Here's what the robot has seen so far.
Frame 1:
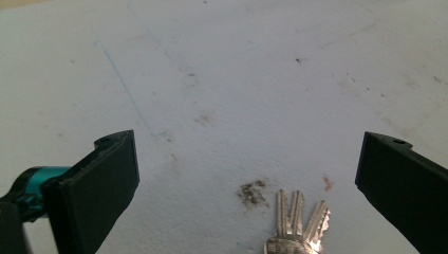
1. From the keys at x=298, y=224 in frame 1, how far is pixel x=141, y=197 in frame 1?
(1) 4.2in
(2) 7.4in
(1)
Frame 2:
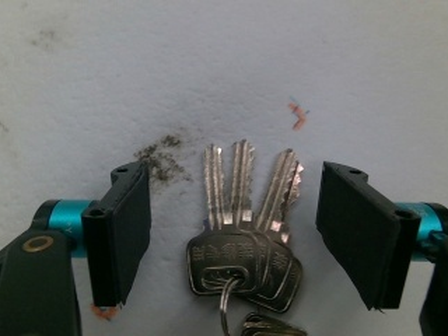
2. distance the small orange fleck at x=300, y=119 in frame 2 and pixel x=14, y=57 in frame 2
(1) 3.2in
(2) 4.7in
(2)
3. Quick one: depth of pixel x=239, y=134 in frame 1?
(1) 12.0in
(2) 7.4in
(2)
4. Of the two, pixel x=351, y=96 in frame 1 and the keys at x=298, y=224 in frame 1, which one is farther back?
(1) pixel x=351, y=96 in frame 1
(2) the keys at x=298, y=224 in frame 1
(1)
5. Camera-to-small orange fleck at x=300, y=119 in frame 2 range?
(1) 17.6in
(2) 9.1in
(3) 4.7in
(3)
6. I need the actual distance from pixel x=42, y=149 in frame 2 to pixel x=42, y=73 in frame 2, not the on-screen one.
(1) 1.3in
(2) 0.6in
(1)
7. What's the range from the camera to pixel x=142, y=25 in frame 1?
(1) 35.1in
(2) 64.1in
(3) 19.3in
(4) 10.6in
(4)
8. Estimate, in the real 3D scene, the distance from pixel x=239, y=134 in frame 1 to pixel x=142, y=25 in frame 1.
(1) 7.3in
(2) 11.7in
(1)
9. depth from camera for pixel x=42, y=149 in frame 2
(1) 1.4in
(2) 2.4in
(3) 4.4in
(3)
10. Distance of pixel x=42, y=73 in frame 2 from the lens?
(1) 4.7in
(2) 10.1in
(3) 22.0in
(1)
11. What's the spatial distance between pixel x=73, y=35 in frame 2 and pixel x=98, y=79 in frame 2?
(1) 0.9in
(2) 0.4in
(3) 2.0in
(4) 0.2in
(1)
